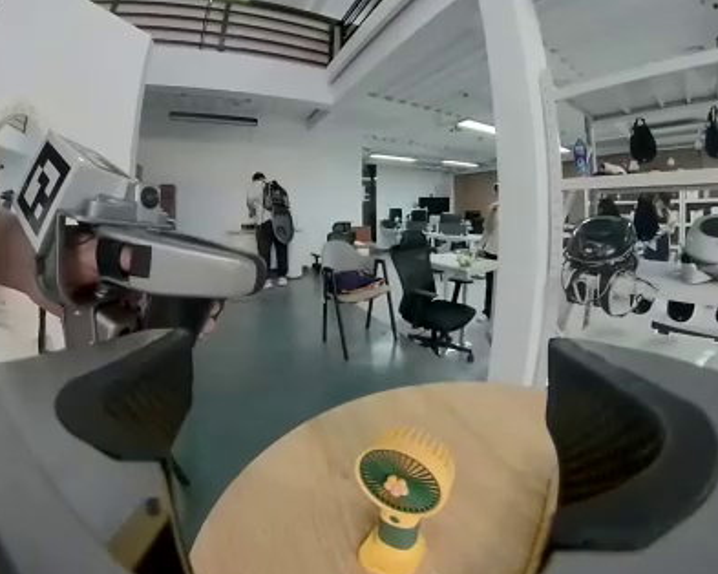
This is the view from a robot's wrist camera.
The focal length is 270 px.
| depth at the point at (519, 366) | 4.3 ft |
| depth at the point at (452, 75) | 7.8 ft |
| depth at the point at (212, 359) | 6.5 ft |
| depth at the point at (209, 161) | 10.2 ft |
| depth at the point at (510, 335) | 4.4 ft |
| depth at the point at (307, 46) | 8.4 ft |
